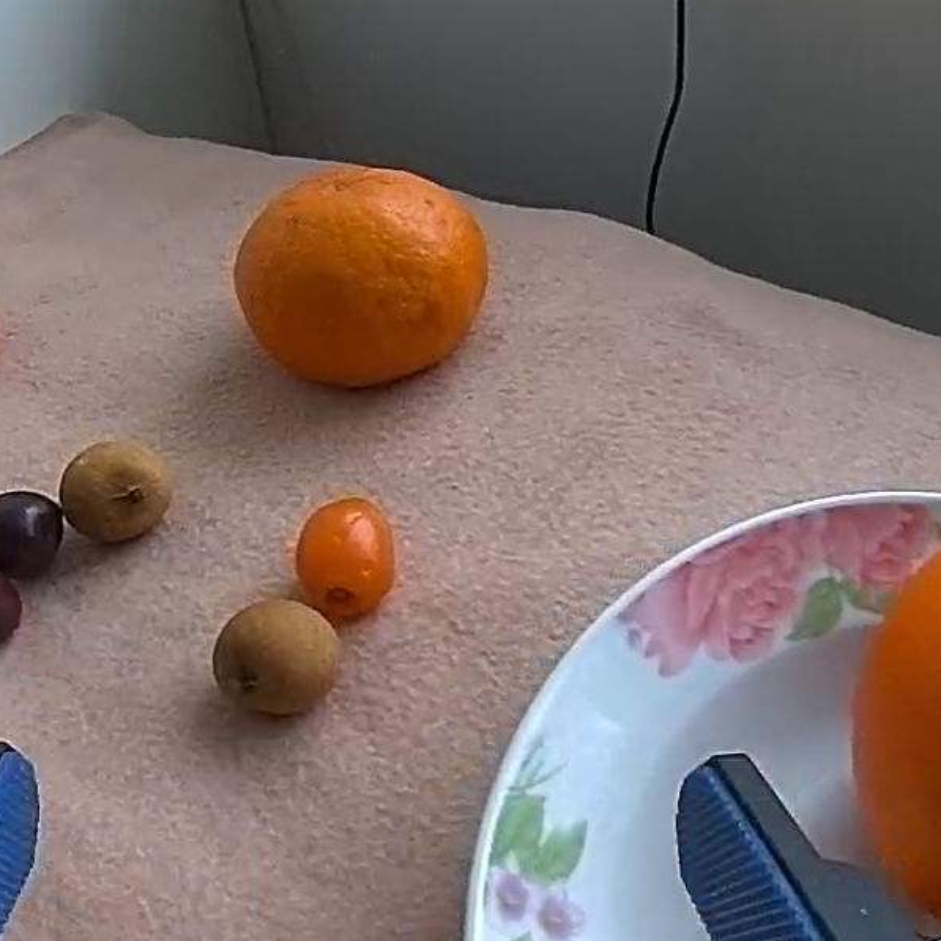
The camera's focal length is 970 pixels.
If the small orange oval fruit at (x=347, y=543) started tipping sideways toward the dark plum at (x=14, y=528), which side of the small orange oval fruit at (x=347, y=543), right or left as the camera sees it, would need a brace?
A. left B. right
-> A
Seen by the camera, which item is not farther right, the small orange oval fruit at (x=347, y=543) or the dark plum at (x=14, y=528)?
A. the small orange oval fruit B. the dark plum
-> B
